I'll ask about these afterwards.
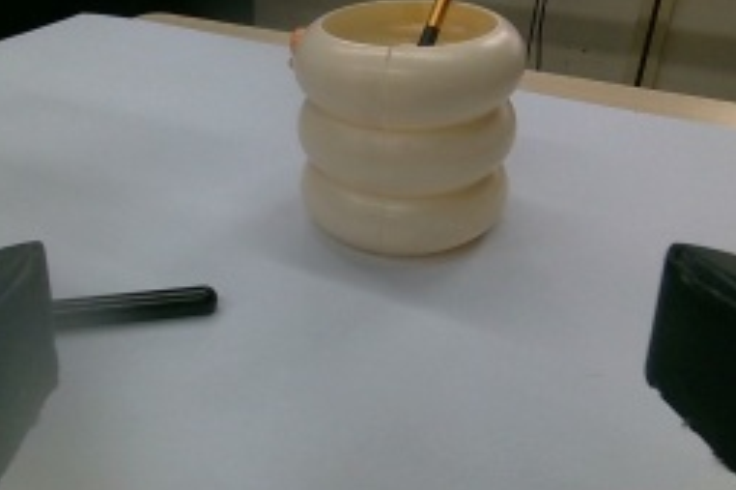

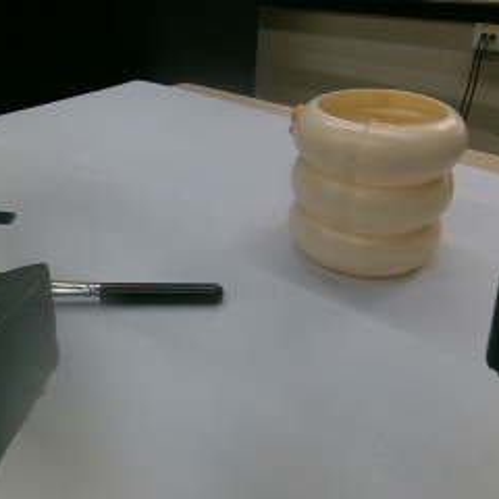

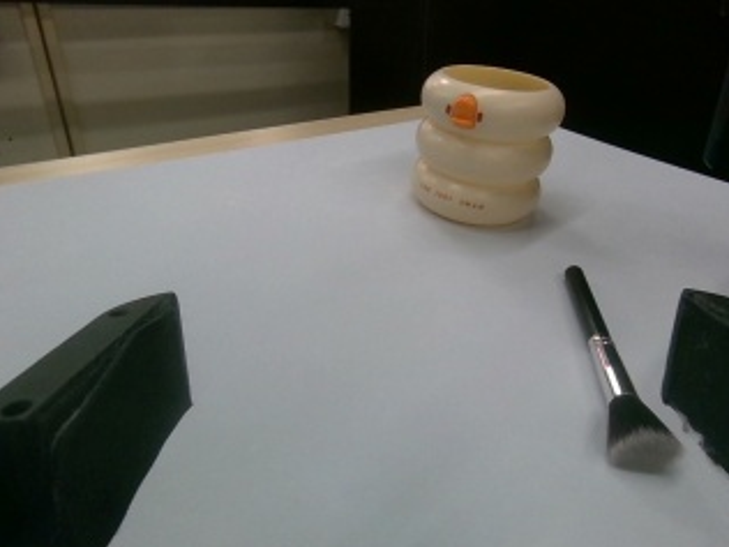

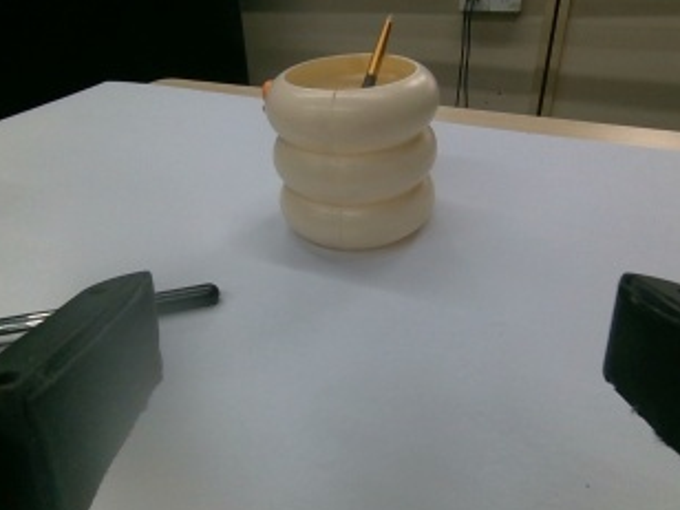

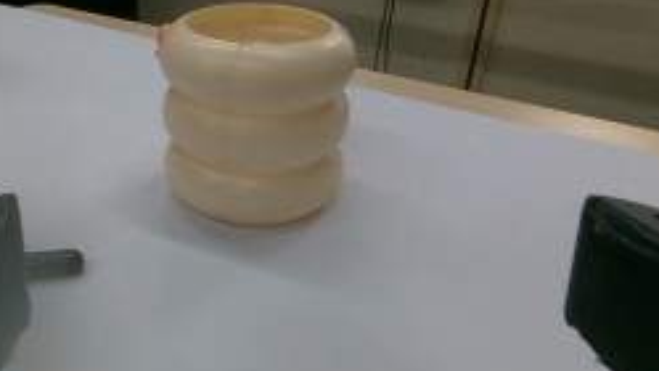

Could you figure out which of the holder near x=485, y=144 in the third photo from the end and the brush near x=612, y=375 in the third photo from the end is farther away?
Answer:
holder
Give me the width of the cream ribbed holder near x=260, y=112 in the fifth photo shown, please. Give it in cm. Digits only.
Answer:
9.7
